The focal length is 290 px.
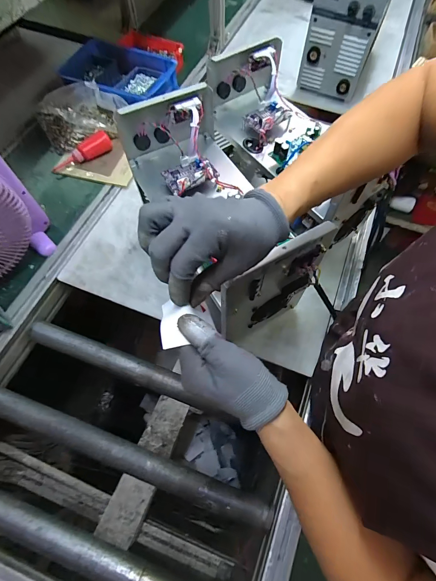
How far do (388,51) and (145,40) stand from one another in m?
0.942

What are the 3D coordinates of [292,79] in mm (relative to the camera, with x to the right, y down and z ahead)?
(264, -725, 1040)

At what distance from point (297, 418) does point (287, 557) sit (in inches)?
15.02

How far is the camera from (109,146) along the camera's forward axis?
0.824 meters

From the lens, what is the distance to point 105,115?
0.874 m

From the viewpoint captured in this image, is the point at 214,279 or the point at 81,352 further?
the point at 81,352

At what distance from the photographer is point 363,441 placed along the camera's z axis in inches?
7.85

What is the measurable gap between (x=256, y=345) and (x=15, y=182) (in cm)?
57.4

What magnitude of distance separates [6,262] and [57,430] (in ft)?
1.165

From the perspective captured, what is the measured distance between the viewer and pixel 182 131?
55.6 cm

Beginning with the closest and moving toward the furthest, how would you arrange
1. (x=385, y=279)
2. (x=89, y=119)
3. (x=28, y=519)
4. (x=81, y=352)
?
(x=385, y=279) → (x=28, y=519) → (x=81, y=352) → (x=89, y=119)

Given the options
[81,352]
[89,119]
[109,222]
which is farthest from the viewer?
[89,119]

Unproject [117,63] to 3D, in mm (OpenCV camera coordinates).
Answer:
(-307, -706, 978)

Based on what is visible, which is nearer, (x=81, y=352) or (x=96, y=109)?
(x=81, y=352)

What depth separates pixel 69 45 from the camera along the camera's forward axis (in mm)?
1180

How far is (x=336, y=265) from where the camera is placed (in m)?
0.729

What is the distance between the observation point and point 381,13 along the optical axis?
77.0cm

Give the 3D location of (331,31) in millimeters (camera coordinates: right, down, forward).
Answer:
(316, -710, 828)

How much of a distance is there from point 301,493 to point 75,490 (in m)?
0.714

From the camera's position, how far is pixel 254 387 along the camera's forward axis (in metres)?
0.240

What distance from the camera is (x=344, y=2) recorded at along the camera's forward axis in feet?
2.516

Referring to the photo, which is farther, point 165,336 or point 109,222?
point 109,222

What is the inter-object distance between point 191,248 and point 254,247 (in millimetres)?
55
